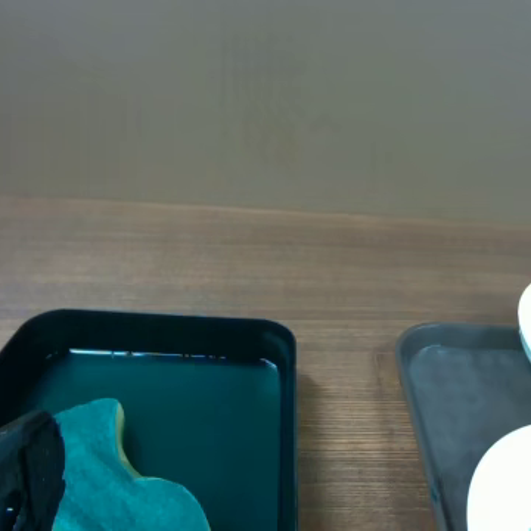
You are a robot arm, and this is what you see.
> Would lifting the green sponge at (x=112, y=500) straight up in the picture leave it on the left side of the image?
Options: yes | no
yes
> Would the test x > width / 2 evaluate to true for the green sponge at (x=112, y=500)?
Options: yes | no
no
